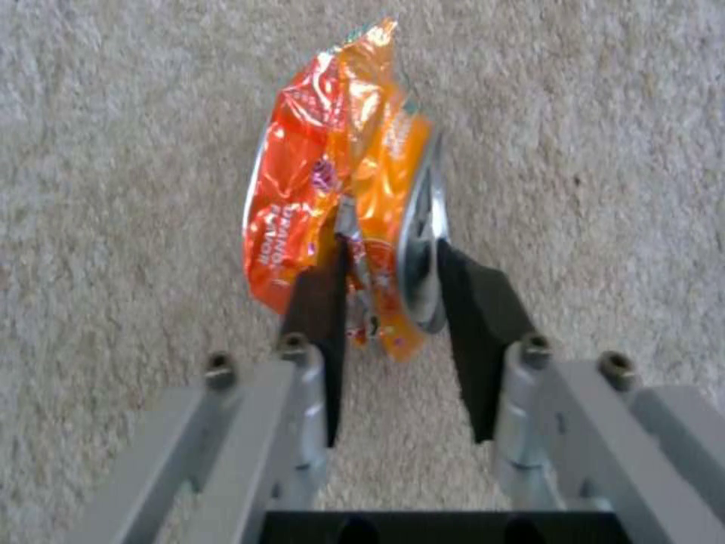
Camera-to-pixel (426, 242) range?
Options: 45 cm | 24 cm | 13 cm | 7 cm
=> 13 cm
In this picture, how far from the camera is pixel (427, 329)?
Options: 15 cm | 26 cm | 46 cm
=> 15 cm
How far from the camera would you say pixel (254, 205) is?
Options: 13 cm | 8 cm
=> 13 cm
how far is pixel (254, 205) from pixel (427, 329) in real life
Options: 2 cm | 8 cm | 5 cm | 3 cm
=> 8 cm
